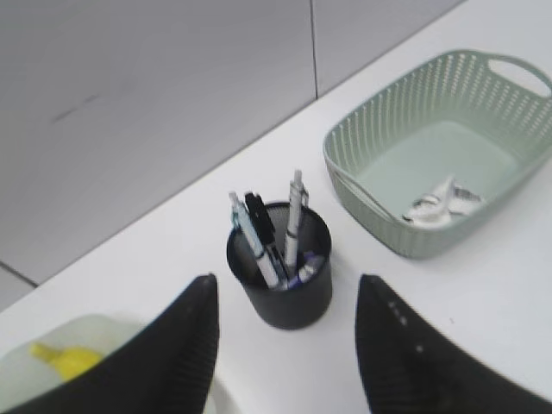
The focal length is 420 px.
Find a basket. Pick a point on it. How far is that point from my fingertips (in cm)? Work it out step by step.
Where the fingertips would meet: pixel (285, 316), depth ≈ 12.0 cm
Basket: pixel (453, 116), depth ≈ 48.7 cm
Forward = object depth - fingertip depth = 48.7 - 12.0 = 36.7 cm
Right of the fingertips ≈ 19.9 cm
Down from the fingertips ≈ -12.0 cm
Distance = √(forward² + right² + down²) = √(36.7² + 19.9² + (-12.0)²) = 43.4 cm
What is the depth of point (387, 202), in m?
0.450
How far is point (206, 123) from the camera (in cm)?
46.0
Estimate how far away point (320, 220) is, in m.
0.337
